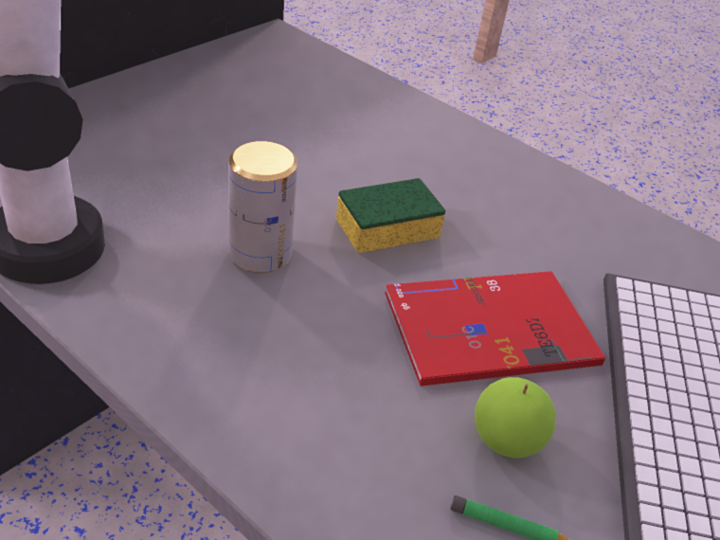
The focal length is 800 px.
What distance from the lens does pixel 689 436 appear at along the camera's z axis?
2.282 ft

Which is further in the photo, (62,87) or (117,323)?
(117,323)

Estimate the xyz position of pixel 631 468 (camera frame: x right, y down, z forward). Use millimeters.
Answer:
(227, 166, 666)

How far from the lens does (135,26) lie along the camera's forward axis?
3.581 ft

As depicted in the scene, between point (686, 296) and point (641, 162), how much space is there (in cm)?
162.8

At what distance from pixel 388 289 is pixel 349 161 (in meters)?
0.250

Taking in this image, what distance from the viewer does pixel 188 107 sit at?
3.467ft

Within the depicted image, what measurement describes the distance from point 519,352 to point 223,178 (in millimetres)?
409

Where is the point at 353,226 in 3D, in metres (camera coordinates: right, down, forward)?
(-0.007, -0.046, 0.857)

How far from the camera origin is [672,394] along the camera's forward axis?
0.731 metres

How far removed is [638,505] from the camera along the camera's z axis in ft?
2.096

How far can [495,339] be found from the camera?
30.30 inches

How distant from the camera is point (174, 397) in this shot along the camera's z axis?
0.688 metres

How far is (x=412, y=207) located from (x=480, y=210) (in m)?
0.115

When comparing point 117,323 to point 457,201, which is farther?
point 457,201

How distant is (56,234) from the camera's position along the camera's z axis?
0.769 m

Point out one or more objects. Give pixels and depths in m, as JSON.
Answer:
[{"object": "sponge", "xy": [389, 214], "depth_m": 0.857}, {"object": "can", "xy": [261, 206], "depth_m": 0.762}, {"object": "book", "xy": [490, 328], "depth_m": 0.781}, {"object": "marker", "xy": [511, 523], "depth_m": 0.617}]

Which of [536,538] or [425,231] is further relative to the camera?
[425,231]
